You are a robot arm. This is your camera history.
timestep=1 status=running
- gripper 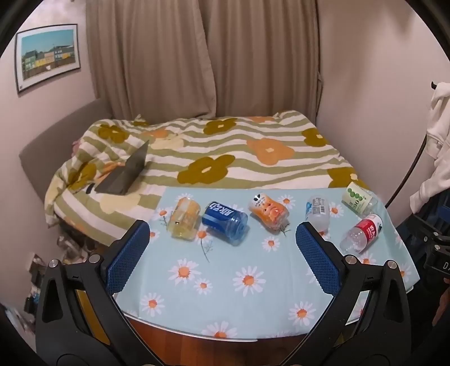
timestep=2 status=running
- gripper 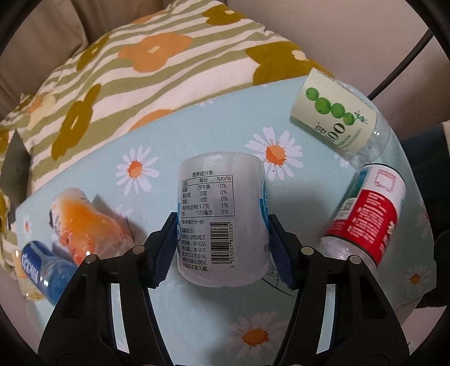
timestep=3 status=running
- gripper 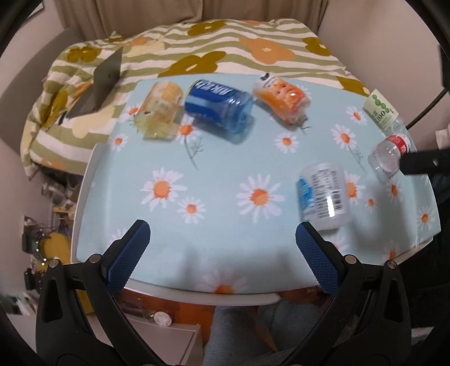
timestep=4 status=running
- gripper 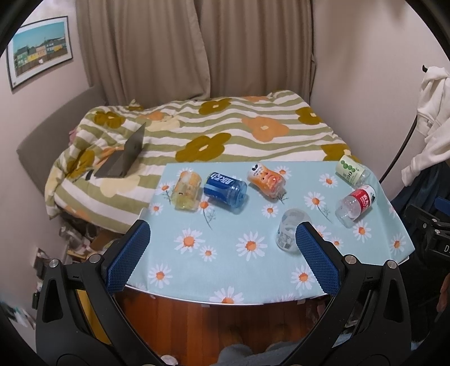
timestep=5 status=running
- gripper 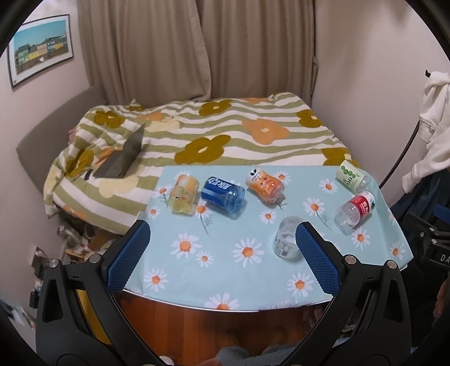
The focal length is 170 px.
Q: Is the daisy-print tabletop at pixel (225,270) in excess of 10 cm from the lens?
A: Yes.
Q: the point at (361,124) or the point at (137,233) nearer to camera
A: The point at (137,233).
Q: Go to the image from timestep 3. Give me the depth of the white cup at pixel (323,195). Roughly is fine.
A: 16 cm.
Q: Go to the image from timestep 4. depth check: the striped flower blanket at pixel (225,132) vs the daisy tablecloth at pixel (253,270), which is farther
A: The striped flower blanket.
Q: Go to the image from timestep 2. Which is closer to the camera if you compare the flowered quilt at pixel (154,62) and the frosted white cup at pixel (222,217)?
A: The frosted white cup.
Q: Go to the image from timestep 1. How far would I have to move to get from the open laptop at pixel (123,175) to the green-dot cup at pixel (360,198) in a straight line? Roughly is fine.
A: 91 cm.
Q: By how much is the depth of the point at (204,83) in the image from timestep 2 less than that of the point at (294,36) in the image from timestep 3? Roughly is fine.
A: 47 cm.
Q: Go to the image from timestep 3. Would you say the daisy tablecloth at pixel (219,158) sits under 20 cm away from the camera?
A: No.
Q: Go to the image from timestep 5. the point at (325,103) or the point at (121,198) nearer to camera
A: The point at (121,198).
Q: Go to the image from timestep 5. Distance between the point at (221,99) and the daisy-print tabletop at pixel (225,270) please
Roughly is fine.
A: 136 cm.
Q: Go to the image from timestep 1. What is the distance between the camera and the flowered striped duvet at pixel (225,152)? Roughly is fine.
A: 97 cm.
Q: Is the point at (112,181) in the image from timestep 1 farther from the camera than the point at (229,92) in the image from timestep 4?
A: No.
